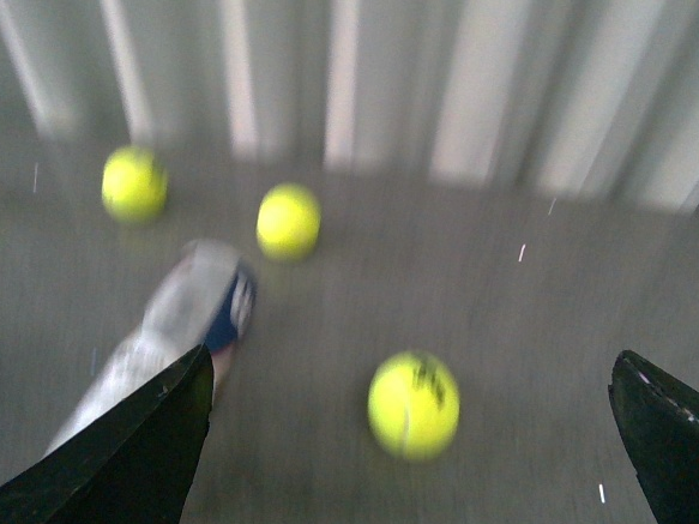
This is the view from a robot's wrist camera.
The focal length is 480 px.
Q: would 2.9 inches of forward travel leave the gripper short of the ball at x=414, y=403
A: yes
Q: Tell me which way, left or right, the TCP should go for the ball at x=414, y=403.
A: right
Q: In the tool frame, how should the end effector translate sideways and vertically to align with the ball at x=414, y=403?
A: right: 1.0 inches, down: 7.2 inches
